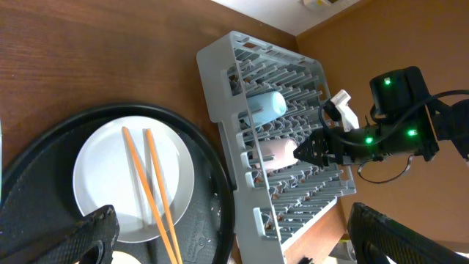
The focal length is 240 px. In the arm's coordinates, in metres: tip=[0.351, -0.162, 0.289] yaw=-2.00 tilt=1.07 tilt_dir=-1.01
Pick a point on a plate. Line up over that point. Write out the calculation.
Plate: pixel (106, 180)
Spot straight below the gripper: (63, 220)
Offset right in the picture ≈ 0.041 m
Offset up in the picture ≈ 0.055 m
Picture right, in the arm's axes = (cos(yaw), sin(yaw)) = (cos(-2.00), sin(-2.00)) = (-0.416, -0.909)
Picture up, in the arm's axes = (-sin(yaw), cos(yaw)) = (0.909, -0.416)
Move = offset right * picture right + offset up * picture up = 0.041 * (-0.416, -0.909) + 0.055 * (0.909, -0.416) = (0.033, -0.060) m
Target = tip + move = (0.351, -0.162) + (0.033, -0.060) = (0.384, -0.222) m
Distance to move = sqrt(0.033^2 + (-0.060)^2) = 0.068 m
Lined up to begin with (within 0.02 m)? 0.068 >= 0.02, so no
